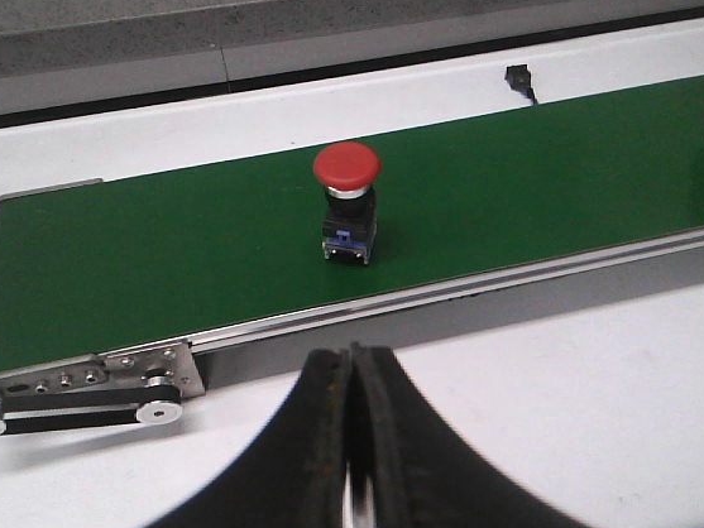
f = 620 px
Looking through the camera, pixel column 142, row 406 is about 37 centimetres away.
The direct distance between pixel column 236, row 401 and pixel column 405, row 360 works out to 12 centimetres.
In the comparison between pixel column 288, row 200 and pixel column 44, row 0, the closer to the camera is pixel column 288, row 200.
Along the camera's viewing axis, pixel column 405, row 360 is 44 centimetres out.
